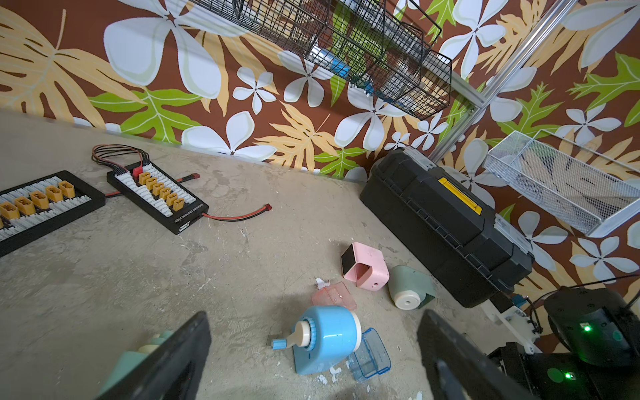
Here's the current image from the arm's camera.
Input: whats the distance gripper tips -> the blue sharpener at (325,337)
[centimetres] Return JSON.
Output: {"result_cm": 19.5}
